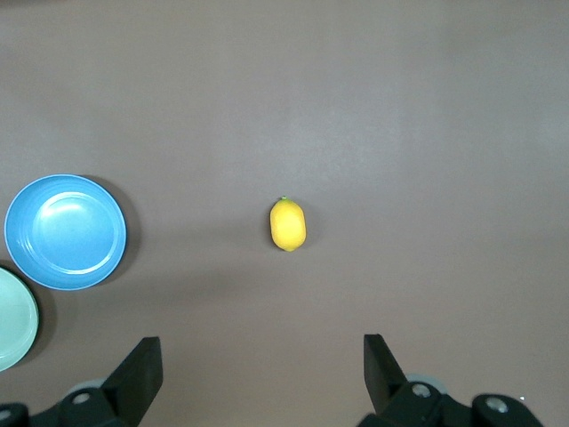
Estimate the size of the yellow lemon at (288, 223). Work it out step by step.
Real size ~ 8.6 cm
Edge pixels: (288, 199), (288, 251)
Size in the image = 251 - 199 = 52 px
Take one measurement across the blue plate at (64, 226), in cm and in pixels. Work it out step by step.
Real size ~ 19.6 cm
Edge pixels: (65, 174), (65, 289)
Size in the image = 289 - 174 = 115 px
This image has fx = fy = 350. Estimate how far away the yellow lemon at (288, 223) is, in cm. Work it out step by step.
Distance = focal length * real size / size in the image = 350 * 8.6 / 52 = 57.9 cm
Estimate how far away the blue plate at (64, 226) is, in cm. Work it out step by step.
Distance = focal length * real size / size in the image = 350 * 19.6 / 115 = 59.7 cm
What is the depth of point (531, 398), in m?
0.672
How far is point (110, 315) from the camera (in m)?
0.615
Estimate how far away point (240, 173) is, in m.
0.605
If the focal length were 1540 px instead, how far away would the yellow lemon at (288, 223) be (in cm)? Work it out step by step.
Distance = focal length * real size / size in the image = 1540 * 8.6 / 52 = 254.7 cm
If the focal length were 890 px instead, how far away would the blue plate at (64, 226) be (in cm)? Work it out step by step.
Distance = focal length * real size / size in the image = 890 * 19.6 / 115 = 151.7 cm
